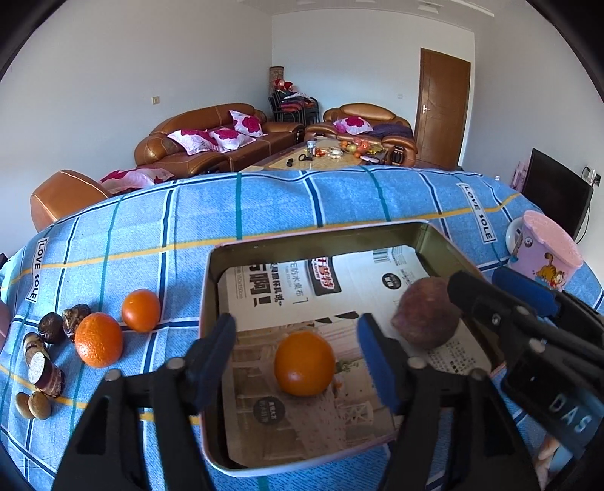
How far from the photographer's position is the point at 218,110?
2322 millimetres

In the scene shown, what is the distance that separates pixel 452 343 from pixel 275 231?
0.19 m

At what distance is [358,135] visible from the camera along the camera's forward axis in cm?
264.2

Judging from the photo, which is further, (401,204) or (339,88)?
(339,88)

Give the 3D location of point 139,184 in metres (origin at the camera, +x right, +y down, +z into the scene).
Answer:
(-0.856, -0.405, 1.014)

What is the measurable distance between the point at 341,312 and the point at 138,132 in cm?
259.9

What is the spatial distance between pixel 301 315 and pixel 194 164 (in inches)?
70.57

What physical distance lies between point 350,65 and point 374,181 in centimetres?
410.4

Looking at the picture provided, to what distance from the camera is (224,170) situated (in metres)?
1.84

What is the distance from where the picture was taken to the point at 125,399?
2.04 inches

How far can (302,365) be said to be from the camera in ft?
0.37

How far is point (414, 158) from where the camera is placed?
2534 mm

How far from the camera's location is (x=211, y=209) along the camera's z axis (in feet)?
0.72

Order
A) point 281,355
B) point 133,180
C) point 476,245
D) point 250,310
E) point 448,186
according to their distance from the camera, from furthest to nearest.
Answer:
point 133,180 > point 448,186 > point 476,245 > point 250,310 > point 281,355

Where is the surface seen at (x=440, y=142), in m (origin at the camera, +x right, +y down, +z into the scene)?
(2.495, -1.996, 3.033)

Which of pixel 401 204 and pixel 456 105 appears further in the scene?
pixel 456 105

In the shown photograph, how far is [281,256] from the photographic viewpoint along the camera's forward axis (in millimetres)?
194
